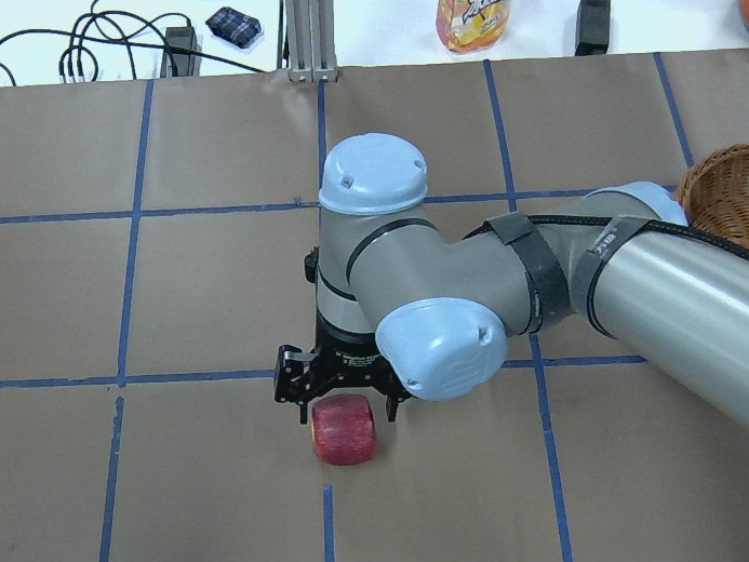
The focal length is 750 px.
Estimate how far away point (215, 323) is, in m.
0.918
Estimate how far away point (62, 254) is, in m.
0.977
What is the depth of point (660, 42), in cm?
116.3
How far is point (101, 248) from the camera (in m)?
0.978
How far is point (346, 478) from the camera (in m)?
0.829
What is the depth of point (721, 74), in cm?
103.7
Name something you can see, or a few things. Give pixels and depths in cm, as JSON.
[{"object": "small dark blue pouch", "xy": [240, 29], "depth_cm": 120.3}, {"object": "aluminium frame post", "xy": [308, 19], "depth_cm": 97.3}, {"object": "yellow juice bottle", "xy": [465, 23], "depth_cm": 114.3}, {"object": "black power adapter", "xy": [592, 14], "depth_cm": 117.6}]
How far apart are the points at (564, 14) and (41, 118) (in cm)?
82.8
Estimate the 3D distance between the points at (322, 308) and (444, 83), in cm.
57.2
